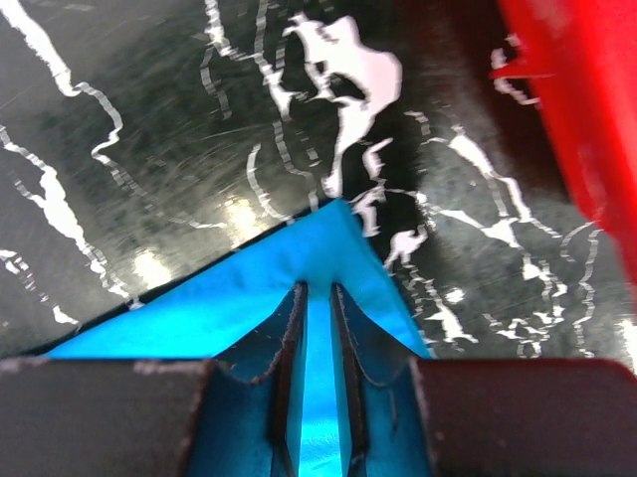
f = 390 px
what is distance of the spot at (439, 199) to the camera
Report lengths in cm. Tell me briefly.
The z-distance from the camera to the spot at (439, 199) is 13.7 cm.
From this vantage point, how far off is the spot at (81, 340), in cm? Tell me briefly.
Along the camera's viewing axis, the spot at (81, 340) is 17.7 cm out.
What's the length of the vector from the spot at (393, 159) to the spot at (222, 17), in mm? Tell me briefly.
The distance separating the spot at (393, 159) and the spot at (222, 17) is roughly 71 mm.
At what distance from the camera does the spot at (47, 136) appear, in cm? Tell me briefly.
The distance between the lens and the spot at (47, 136) is 14.4 cm.
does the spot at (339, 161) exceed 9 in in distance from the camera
Nope
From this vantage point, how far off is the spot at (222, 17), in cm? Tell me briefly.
The spot at (222, 17) has a depth from the camera of 12.2 cm.
